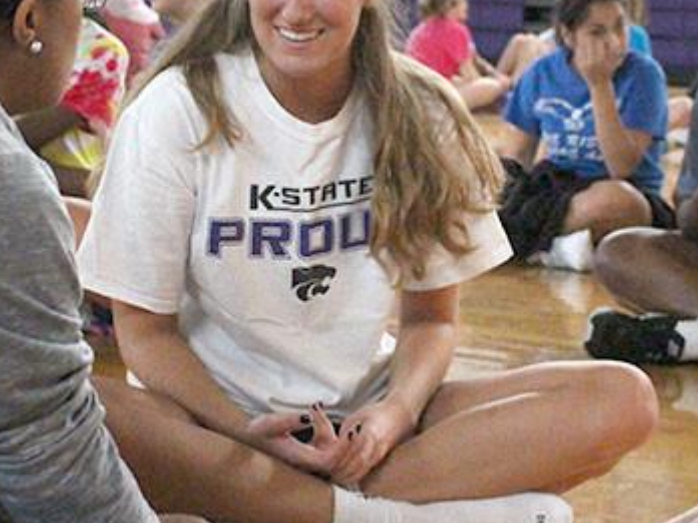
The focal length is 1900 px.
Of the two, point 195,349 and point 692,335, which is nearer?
point 195,349

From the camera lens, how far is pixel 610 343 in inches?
174

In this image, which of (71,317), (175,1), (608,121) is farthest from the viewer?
(608,121)

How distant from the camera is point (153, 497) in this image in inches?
105

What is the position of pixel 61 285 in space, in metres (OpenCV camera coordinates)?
(-0.26, 0.02, 1.74)

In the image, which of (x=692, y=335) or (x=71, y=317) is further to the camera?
(x=692, y=335)

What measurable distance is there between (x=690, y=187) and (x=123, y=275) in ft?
6.79

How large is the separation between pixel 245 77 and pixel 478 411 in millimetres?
608

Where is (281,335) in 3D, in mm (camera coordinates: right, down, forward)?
(-99, 109, 2822)

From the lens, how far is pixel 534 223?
592 centimetres

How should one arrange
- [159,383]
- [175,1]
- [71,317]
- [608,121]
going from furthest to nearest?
[608,121]
[175,1]
[159,383]
[71,317]

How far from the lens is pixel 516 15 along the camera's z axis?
1394cm

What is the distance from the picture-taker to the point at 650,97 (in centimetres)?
568

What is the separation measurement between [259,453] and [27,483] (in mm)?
937

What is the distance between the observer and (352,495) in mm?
2749

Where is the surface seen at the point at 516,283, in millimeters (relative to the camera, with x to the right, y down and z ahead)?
(501, 66, 5685)

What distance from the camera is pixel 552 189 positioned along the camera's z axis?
5.91 metres

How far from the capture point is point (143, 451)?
265 cm

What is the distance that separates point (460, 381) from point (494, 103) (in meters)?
8.62

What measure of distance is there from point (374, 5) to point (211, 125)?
302 mm

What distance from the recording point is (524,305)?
529 centimetres

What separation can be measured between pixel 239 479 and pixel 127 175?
481 mm
